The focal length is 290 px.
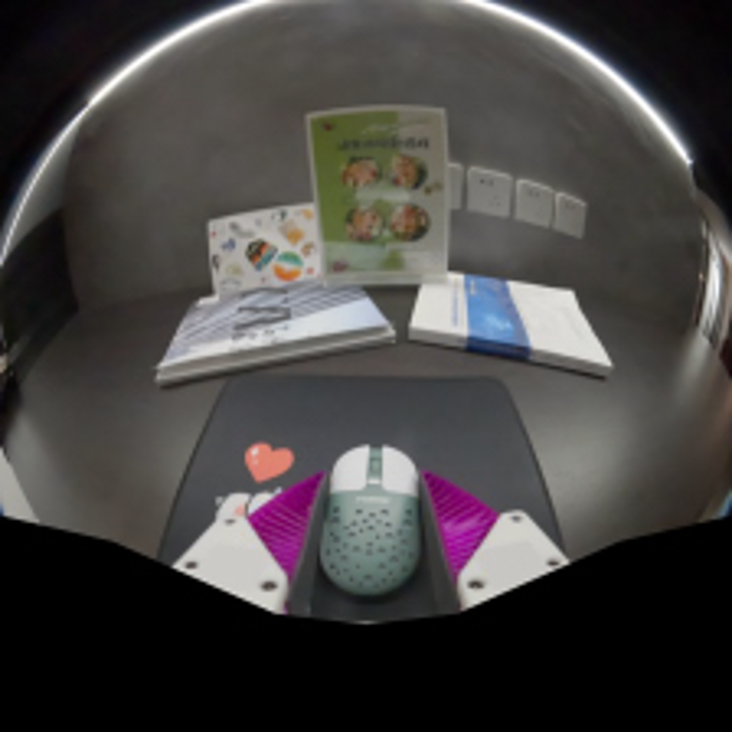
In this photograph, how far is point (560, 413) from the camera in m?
0.25

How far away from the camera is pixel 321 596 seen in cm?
12.6

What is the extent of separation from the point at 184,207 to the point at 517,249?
698 millimetres

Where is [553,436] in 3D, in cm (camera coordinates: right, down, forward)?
(18.1, 6.9, 22.7)

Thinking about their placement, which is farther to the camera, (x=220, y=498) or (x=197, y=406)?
(x=197, y=406)

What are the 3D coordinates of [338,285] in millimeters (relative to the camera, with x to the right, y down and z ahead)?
(-48, -134, 471)

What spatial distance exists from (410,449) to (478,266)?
444 mm

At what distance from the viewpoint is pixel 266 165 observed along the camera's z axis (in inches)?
15.90

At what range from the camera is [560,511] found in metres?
0.16

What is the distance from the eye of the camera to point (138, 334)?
387 millimetres

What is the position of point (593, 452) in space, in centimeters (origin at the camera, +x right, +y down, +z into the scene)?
(22.5, 8.7, 20.5)

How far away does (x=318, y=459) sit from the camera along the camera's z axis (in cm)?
21.5

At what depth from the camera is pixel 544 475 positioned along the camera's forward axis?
195 millimetres

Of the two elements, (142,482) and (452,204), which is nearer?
(142,482)

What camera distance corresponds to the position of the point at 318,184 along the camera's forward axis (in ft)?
1.23

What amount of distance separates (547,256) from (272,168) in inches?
22.80

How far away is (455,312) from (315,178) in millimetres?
295

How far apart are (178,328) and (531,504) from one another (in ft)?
1.71

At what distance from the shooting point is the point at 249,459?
21.1 cm

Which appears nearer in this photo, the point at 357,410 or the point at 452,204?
the point at 357,410

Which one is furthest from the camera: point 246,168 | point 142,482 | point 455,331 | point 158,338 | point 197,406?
point 246,168

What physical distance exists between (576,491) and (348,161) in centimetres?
49.8

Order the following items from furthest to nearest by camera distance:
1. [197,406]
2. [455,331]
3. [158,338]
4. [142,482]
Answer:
[158,338] > [455,331] > [197,406] > [142,482]
